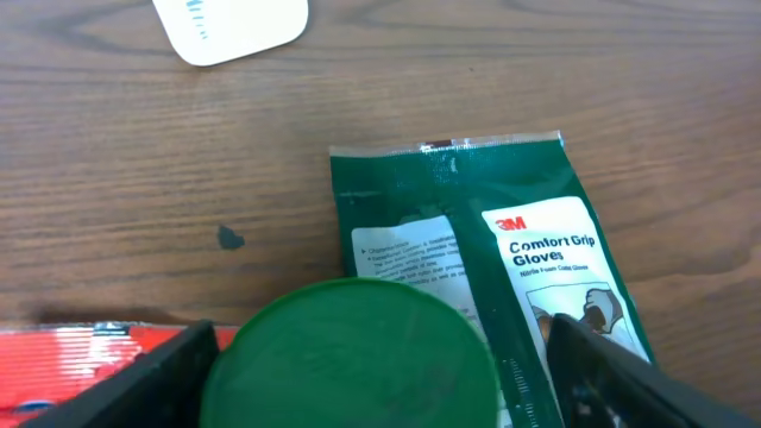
Does the round green lid at (358, 356) miss out on being the less distant of it and the packet at (469, 224) from the lens?
No
If someone denied that the round green lid at (358, 356) is nearer the camera than the packet at (469, 224), would they be right or wrong?
Wrong
